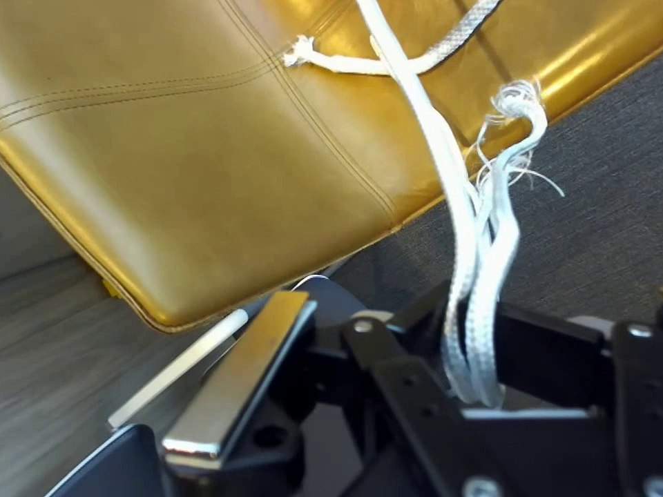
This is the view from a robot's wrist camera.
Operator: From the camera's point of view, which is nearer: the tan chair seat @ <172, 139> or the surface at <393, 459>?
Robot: the surface at <393, 459>
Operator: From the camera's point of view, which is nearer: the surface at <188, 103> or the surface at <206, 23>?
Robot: the surface at <188, 103>
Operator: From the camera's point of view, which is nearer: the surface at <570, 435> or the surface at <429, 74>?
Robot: the surface at <570, 435>
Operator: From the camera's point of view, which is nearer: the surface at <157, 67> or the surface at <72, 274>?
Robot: the surface at <157, 67>
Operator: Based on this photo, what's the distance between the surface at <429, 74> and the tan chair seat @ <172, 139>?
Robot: approx. 24.0 centimeters
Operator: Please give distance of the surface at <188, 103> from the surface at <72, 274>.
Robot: approx. 94.6 centimeters
